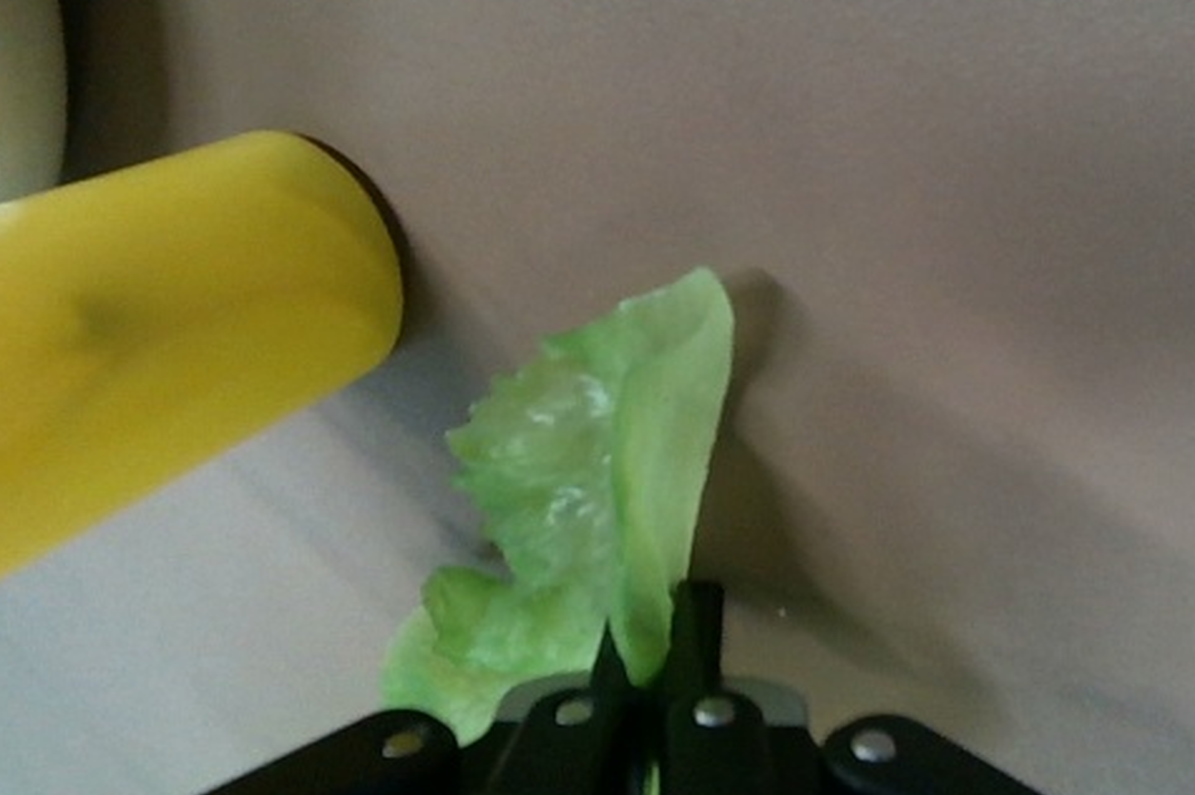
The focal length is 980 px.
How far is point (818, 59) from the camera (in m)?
0.116
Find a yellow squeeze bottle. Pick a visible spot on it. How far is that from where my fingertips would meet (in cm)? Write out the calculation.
Where the fingertips would meet: at (674, 642), depth ≈ 16.4 cm
Yellow squeeze bottle: at (124, 320), depth ≈ 13.0 cm
Ahead = object depth - fingertip depth = 13.0 - 16.4 = -3.4 cm
Right of the fingertips ≈ -7.2 cm
Down from the fingertips ≈ -5.5 cm
Distance = √(ahead² + right² + down²) = √((-3.4)² + (-7.2)² + (-5.5)²) = 9.7 cm
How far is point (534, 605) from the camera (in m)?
0.161
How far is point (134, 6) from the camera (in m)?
0.180
